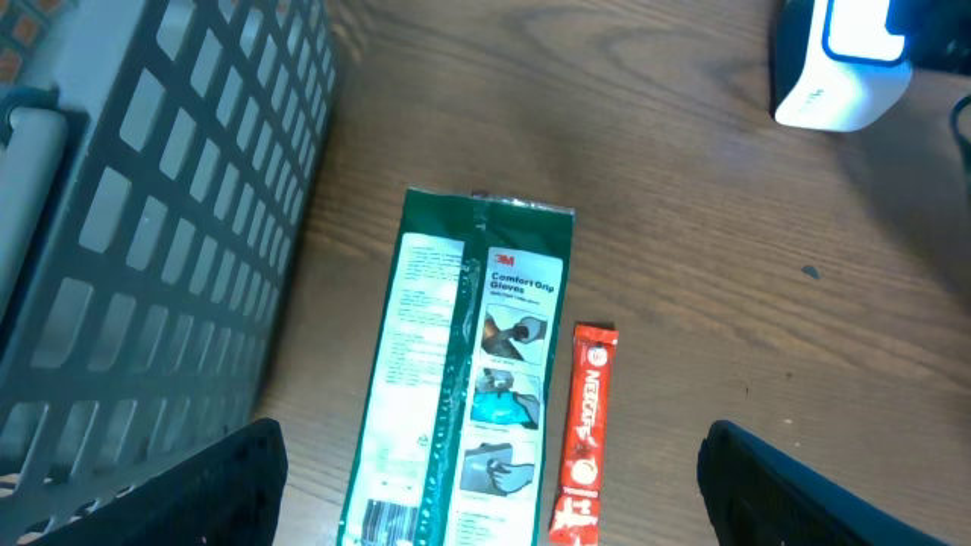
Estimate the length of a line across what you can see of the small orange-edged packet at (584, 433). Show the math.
Actual span ~ 2.9 cm
Edge pixels: (565, 432), (604, 436)
Span in pixels = sqrt((604 - 565)**2 + (436 - 432)**2) = 39 px
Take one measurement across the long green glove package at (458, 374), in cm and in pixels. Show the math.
Actual span ~ 13.0 cm
Edge pixels: (373, 365), (548, 385)
Span in pixels = sqrt((548 - 373)**2 + (385 - 365)**2) = 176 px
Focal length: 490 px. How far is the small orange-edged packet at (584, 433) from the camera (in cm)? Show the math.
Depth = focal length * actual span / span in pixels = 490 * 2.9 / 39 = 36.4 cm
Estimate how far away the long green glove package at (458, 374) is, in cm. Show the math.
Depth = focal length * actual span / span in pixels = 490 * 13.0 / 176 = 36.2 cm
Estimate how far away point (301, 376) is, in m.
0.366
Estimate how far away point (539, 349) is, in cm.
37.4
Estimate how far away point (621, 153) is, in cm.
42.8
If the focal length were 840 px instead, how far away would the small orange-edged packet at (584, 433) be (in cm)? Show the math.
Depth = focal length * actual span / span in pixels = 840 * 2.9 / 39 = 62.5 cm
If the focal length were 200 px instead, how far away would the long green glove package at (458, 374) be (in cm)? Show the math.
Depth = focal length * actual span / span in pixels = 200 * 13.0 / 176 = 14.8 cm
